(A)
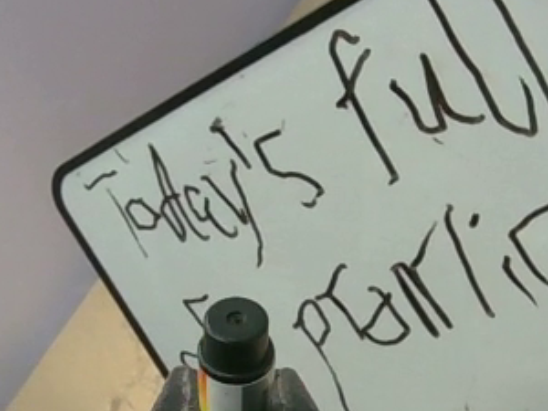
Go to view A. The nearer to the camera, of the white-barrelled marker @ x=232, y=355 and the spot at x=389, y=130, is the white-barrelled marker @ x=232, y=355.
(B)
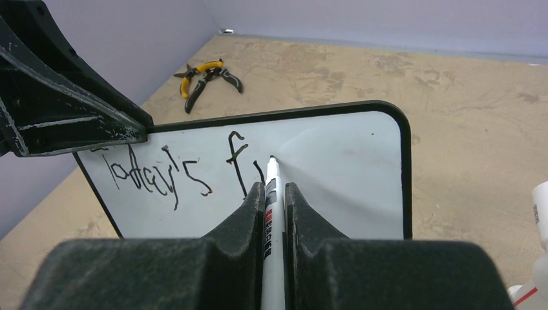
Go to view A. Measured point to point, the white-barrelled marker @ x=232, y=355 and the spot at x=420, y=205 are 0.209 m apart.
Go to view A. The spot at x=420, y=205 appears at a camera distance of 0.306 m.
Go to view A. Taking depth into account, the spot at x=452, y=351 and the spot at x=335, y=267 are 0.060 m apart.
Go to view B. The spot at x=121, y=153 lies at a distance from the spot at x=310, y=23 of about 0.512 m.
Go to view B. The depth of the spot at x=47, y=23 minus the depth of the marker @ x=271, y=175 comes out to 0.040 m.
